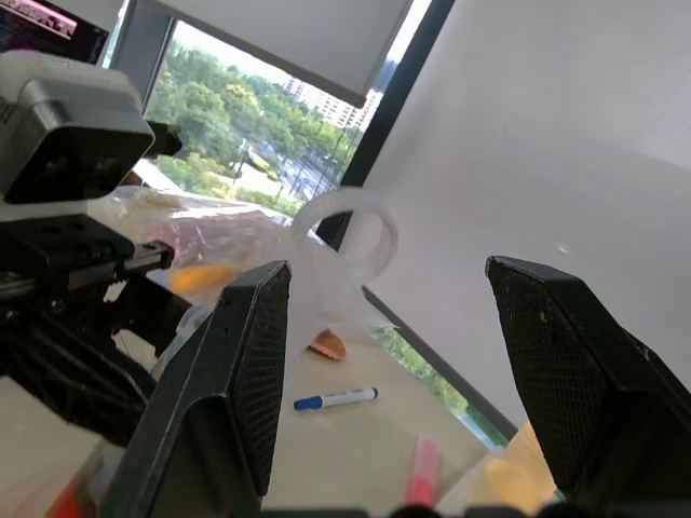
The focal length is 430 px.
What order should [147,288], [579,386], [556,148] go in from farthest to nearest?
[556,148] → [147,288] → [579,386]

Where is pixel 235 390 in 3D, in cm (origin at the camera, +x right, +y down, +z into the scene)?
(-1.5, 1.9, 6.2)

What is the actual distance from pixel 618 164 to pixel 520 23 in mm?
313

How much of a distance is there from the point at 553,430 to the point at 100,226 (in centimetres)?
17.3

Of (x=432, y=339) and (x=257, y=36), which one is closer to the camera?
(x=432, y=339)

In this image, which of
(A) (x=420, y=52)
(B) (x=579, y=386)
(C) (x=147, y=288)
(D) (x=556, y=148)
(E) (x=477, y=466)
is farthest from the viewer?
(A) (x=420, y=52)

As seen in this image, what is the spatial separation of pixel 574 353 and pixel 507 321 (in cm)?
2.6

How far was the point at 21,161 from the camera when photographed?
5.08 inches

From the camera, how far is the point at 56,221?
0.525 feet

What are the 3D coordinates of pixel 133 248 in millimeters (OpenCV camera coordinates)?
(-85, -4, 173)

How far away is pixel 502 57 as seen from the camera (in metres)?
0.758

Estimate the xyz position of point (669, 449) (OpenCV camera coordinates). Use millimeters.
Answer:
(44, 26, 56)

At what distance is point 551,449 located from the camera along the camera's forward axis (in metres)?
0.074

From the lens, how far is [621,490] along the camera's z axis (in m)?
0.062

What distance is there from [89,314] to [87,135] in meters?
0.076

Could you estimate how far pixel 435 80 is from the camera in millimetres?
855

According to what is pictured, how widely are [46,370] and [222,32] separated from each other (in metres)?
1.155

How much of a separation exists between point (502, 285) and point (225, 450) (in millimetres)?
66

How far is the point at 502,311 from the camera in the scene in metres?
0.096

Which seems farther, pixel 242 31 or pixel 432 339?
pixel 242 31

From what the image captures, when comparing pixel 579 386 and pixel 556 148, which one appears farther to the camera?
pixel 556 148

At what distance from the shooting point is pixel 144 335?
0.185 metres

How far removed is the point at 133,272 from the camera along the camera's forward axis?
18.0 cm
